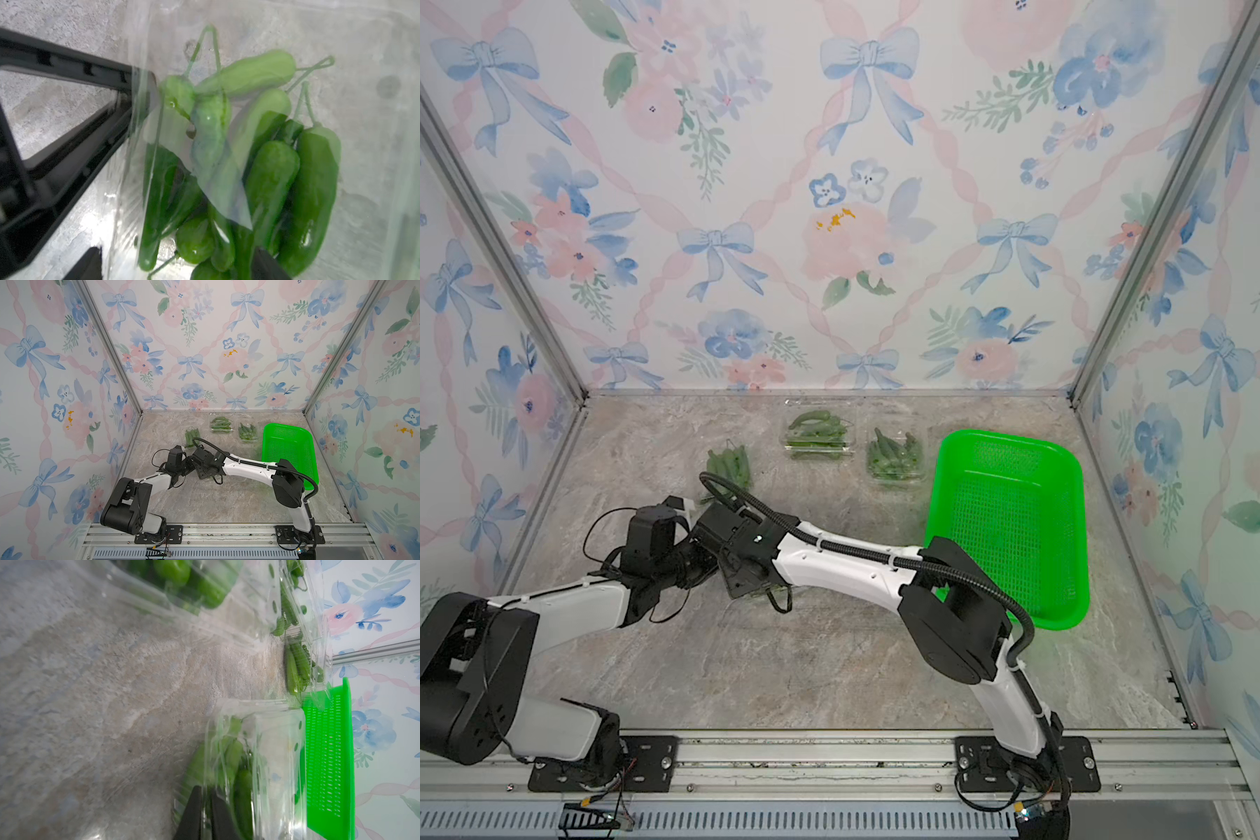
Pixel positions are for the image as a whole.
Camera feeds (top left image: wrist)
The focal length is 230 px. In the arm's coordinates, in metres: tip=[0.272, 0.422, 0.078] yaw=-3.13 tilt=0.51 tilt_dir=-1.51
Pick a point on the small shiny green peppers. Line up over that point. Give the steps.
Small shiny green peppers: at (275, 179)
Where the gripper would land: (185, 224)
Error right in the picture: about 0.047 m
Error up in the picture: about 0.026 m
Picture right, in the arm's axes = (cos(yaw), sin(yaw)) = (cos(-3.13), sin(-3.13)) = (-1.000, -0.012)
Picture up, in the arm's axes = (-sin(yaw), cos(yaw)) = (0.012, -1.000)
Move = error right * picture right + error up * picture up = 0.047 * (-1.000, -0.012) + 0.026 * (0.012, -1.000) = (-0.047, -0.027) m
Goal = tip + move = (0.272, 0.422) + (-0.047, -0.027) = (0.225, 0.395) m
Length of the move = sqrt((-0.047)^2 + (-0.027)^2) = 0.054 m
Lined up before the move (within 0.02 m)? 0.054 >= 0.02, so no
